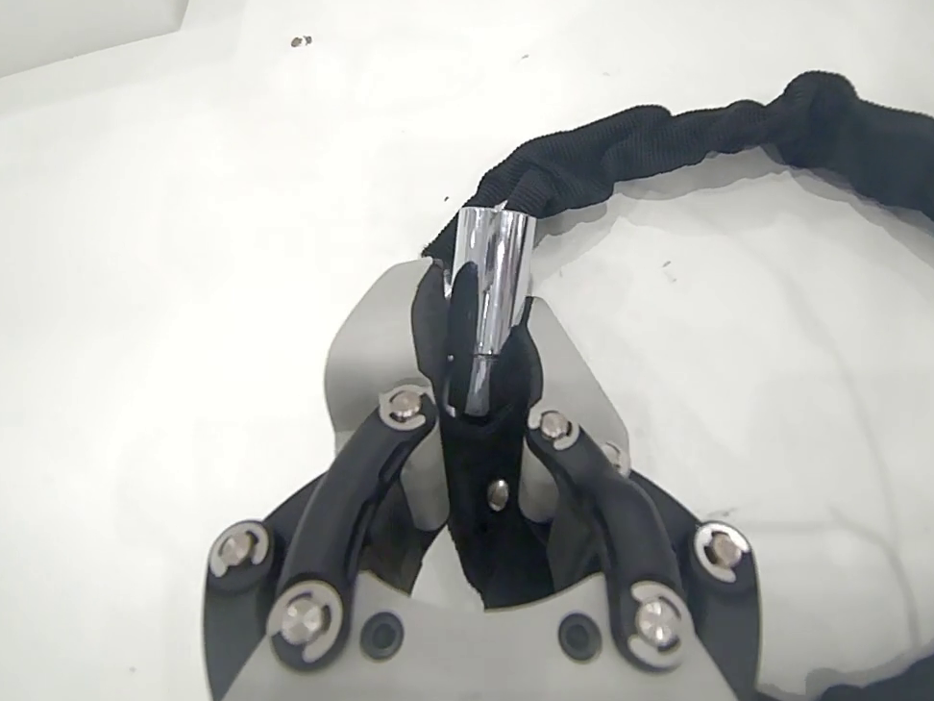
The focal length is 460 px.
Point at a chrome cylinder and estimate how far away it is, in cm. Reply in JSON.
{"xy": [491, 238], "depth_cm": 11.0}
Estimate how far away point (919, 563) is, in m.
0.108
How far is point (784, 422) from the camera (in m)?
0.121
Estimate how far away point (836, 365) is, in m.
0.124
